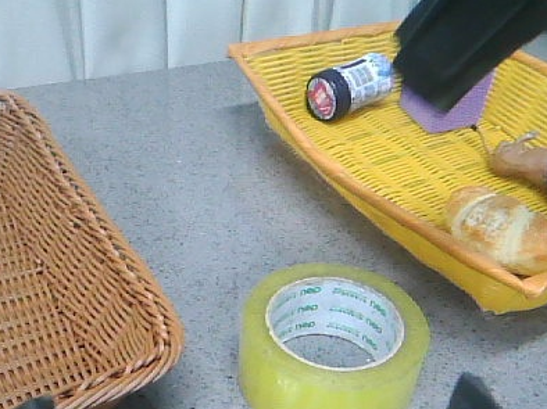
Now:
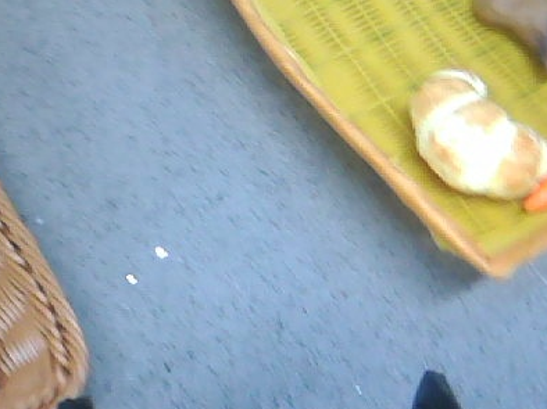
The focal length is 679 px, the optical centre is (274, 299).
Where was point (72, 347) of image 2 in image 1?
[173, 328]
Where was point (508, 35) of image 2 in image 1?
[521, 182]
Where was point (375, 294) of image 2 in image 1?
[429, 349]
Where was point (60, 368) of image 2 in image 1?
[162, 341]
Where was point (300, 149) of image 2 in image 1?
[355, 252]
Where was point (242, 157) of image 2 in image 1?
[306, 257]
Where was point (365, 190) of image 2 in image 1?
[413, 279]
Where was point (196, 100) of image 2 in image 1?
[268, 223]
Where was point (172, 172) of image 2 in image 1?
[249, 266]
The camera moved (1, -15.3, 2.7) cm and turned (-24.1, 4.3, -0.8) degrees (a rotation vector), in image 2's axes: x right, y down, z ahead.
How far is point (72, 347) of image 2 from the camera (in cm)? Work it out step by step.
Match in image 1: (173, 328)
Lens distortion: small
With the camera's turn undone = (173, 328) rotated by (24.1, -4.3, 0.8) degrees = (111, 25)
Disparity in y = 25 − 347 = -322 px
Pixels from centre = 25 − 299 = -274 px
Depth = (focal length × move down − pixels from centre × move ahead) / disparity = (679 × (-15.3) − (-274) × 2.7) / (-322) = (-10388.7 − (-739.8)) / (-322) = -9648.9 / (-322) = 30.0 cm
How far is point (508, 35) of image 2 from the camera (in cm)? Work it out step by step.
Match in image 1: (521, 182)
Lens distortion: small
With the camera's turn undone = (521, 182) rotated by (24.1, -4.3, 0.8) degrees = (507, -144)
Disparity in y = -144 − 35 = -179 px
Pixels from centre = -144 − 299 = -443 px
Depth = (focal length × move down − pixels from centre × move ahead) / disparity = (679 × (-15.3) − (-443) × 2.7) / (-179) = (-10388.7 − (-1196.1)) / (-179) = -9192.6 / (-179) = 51.4 cm
